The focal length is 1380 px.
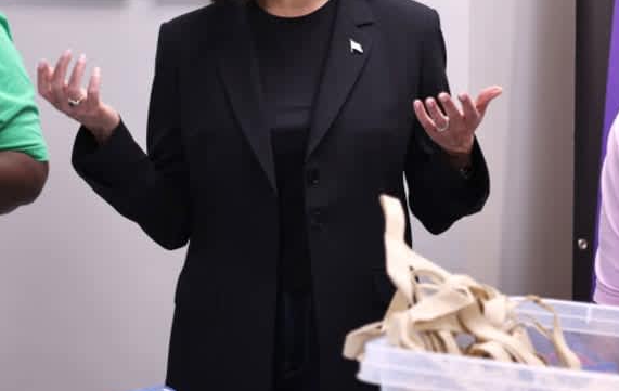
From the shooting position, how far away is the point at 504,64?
3890 mm

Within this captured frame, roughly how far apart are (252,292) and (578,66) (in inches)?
57.5

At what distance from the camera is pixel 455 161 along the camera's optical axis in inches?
111

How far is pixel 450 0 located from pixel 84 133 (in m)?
1.26

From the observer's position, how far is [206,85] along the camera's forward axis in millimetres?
2912

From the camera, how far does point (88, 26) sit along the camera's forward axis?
4.07 m

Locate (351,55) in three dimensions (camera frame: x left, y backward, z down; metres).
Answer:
(-0.09, -2.88, -0.29)

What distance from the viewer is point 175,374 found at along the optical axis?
2.94 m

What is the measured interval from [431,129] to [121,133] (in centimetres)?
63

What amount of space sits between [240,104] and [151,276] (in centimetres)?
134

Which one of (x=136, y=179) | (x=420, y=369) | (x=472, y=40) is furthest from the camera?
(x=472, y=40)

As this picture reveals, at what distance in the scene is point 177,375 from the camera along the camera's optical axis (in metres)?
2.94

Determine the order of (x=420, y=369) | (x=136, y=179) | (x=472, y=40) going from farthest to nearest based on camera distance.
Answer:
1. (x=472, y=40)
2. (x=136, y=179)
3. (x=420, y=369)

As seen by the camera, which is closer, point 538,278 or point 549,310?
point 549,310

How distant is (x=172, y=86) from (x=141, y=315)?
4.20 ft

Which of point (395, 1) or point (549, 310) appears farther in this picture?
point (395, 1)

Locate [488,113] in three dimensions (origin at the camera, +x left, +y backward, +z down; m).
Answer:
(-0.49, -3.80, -0.23)

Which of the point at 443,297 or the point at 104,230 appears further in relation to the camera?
the point at 104,230

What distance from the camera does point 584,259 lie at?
3.87 m

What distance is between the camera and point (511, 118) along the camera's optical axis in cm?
393

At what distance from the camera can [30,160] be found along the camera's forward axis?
2.95 m

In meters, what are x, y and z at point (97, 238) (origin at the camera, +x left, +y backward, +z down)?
(0.63, -4.12, 0.13)

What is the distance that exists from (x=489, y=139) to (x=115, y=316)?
4.03 feet
